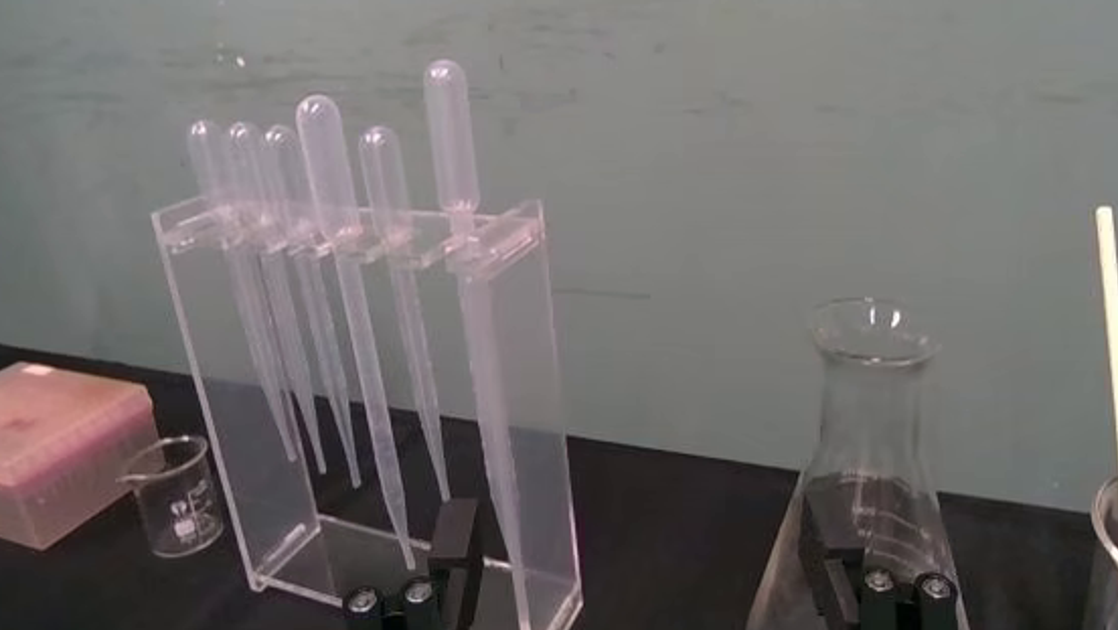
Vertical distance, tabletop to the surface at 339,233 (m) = 0.18
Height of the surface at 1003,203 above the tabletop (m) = 0.08
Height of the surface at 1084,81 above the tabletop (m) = 0.16
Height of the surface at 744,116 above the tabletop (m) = 0.14
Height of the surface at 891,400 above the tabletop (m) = 0.13
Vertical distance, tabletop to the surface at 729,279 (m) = 0.00
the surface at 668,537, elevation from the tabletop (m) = 0.00
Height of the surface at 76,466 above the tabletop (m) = 0.04
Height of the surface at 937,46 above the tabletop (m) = 0.19
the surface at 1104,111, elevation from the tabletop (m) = 0.14
